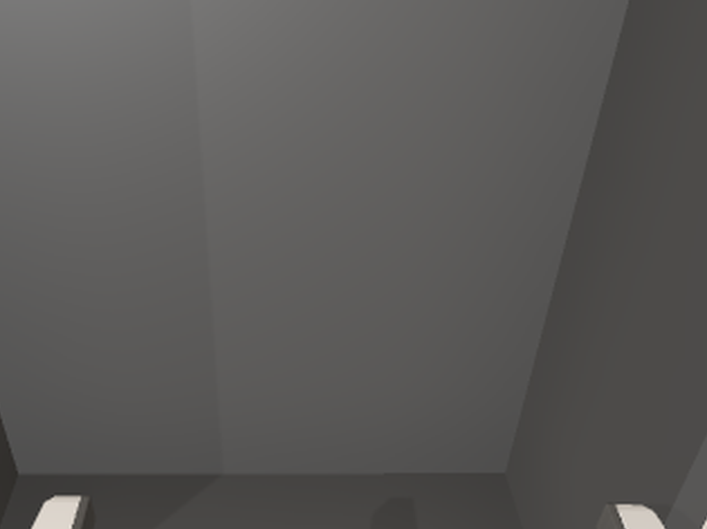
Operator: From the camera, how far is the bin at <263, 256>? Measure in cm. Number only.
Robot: 18.2
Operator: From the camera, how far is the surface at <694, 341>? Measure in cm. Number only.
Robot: 13.1
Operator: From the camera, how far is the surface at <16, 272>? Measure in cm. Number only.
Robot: 17.8
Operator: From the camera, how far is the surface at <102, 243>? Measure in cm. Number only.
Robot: 17.6
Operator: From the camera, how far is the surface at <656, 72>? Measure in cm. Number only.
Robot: 14.6
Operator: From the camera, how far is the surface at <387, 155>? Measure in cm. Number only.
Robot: 17.1
